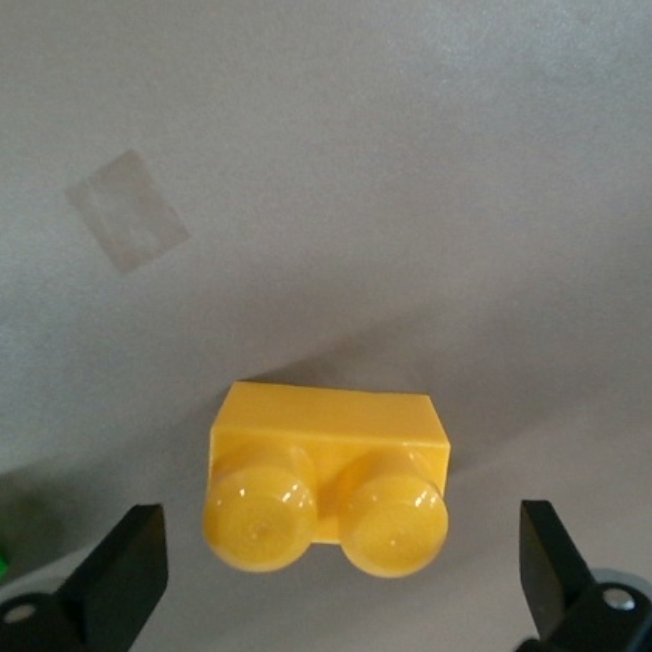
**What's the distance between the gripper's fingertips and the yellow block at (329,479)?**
15 mm

